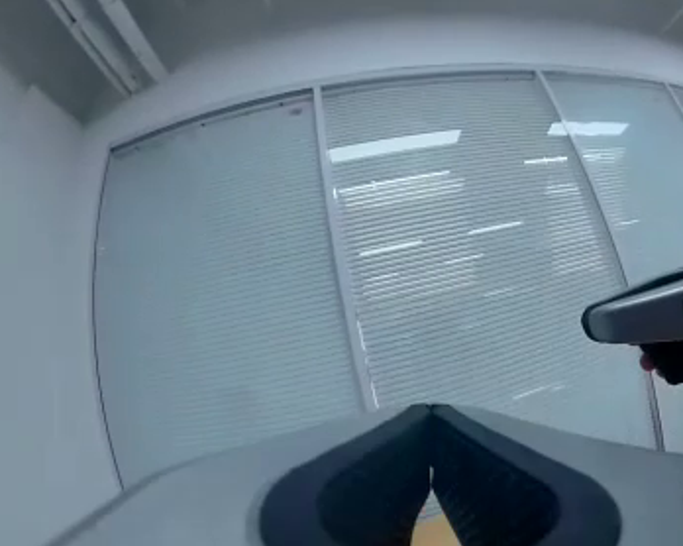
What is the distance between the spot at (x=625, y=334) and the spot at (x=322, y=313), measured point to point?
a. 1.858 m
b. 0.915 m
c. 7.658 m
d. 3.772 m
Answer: b. 0.915 m
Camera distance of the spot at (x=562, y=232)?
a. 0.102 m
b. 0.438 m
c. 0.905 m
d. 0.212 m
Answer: c. 0.905 m
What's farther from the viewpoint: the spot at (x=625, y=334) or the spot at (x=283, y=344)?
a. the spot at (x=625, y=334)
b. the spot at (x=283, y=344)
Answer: b. the spot at (x=283, y=344)
